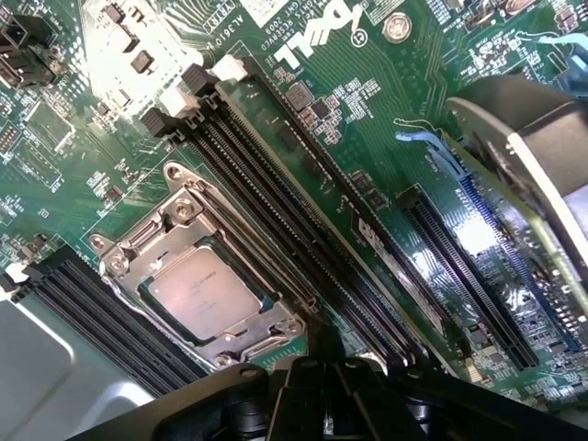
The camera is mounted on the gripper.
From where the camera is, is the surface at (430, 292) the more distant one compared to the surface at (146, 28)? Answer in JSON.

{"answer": true}

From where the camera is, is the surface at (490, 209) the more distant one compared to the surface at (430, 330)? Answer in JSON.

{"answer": false}

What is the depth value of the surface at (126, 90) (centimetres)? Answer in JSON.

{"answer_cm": 13.2}

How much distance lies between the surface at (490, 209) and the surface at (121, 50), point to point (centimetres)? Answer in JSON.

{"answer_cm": 13.5}

